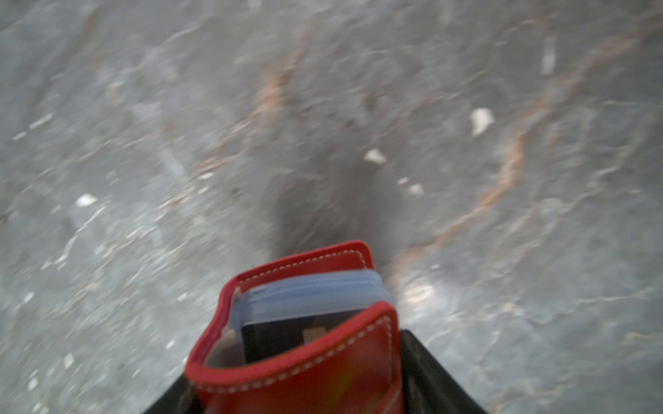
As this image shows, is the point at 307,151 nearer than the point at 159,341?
Yes

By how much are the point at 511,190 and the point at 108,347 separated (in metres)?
0.24

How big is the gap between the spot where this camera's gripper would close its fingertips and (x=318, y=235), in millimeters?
44

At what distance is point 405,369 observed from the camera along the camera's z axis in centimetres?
8.0

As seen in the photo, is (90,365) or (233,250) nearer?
(233,250)

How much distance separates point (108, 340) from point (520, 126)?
249 millimetres

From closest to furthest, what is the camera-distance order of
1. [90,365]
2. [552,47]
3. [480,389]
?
[552,47] → [480,389] → [90,365]

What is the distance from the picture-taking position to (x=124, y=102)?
121 mm

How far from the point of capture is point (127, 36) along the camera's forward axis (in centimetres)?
11.6

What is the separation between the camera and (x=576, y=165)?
0.10 m

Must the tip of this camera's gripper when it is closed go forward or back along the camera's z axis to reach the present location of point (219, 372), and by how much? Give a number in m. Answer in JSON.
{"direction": "back", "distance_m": 0.034}

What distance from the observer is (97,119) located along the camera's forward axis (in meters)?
0.12

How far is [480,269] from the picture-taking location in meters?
0.11

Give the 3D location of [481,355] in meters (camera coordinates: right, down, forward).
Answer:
(0.083, 0.071, 0.117)

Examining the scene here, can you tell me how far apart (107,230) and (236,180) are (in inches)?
3.30

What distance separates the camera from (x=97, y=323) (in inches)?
5.65

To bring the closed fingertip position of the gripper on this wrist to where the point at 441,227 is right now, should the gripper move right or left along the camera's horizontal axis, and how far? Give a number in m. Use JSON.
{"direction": "right", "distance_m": 0.060}

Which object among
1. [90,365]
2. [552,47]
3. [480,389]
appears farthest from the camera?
[90,365]

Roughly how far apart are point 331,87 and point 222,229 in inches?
3.43

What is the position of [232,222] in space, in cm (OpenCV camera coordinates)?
(-4.5, 0.7, 12.3)

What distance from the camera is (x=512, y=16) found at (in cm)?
9.6

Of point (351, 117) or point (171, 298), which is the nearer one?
point (351, 117)

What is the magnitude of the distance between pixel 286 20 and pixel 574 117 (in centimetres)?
13.1

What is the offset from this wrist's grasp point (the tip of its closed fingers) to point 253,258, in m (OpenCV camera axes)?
(-0.034, -0.025, 0.031)

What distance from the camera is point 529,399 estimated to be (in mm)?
118

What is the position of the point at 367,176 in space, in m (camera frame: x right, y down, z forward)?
(0.024, -0.014, 0.112)

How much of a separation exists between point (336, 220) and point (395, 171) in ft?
0.12
